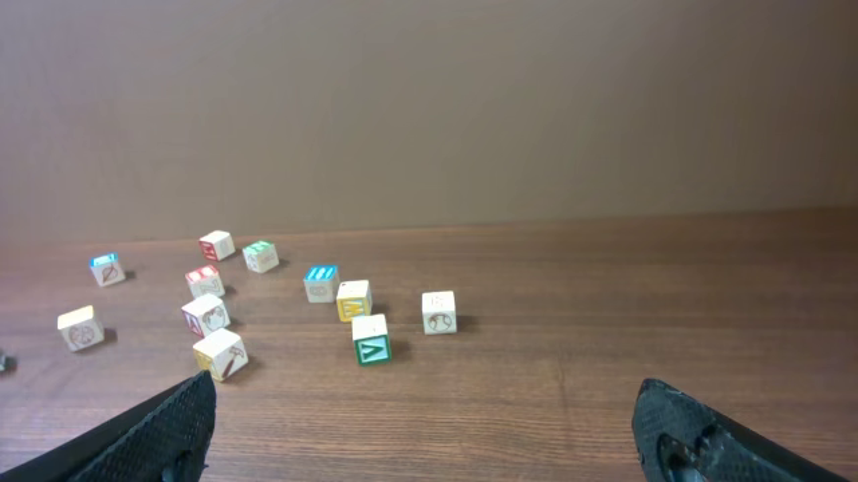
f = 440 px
The small wooden cube at (219, 350): how wide? Don't use digits. four centimetres
